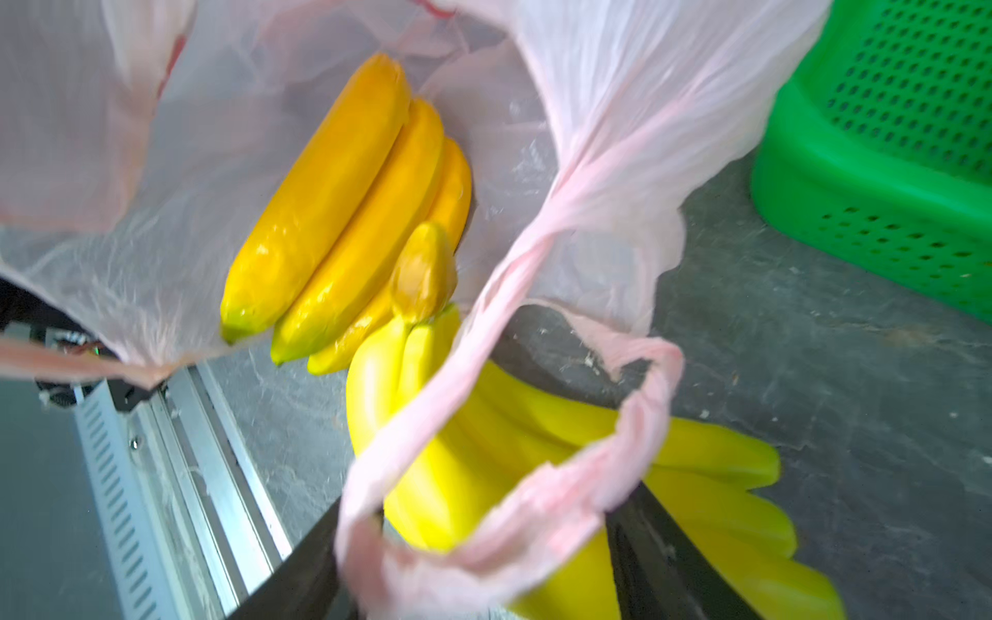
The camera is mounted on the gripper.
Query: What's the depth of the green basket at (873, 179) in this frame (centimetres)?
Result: 11.4 centimetres
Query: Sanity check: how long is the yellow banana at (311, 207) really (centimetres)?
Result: 17.6 centimetres
